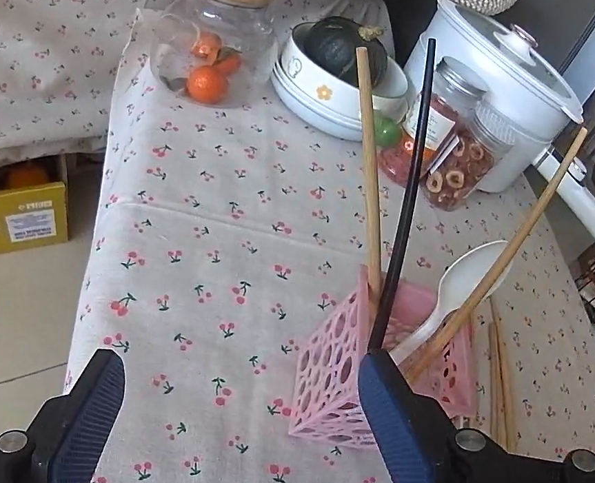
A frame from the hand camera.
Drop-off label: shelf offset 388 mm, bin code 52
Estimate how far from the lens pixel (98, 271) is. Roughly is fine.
Approx. 28 cm.
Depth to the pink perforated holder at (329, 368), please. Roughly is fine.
Approx. 24 cm.
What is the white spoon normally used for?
Scooping or eating food
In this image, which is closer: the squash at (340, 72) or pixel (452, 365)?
Pixel (452, 365).
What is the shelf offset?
388 mm
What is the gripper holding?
The gripper isn't holding anything.
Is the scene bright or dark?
Bright
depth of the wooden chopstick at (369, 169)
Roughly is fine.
Approx. 18 cm.
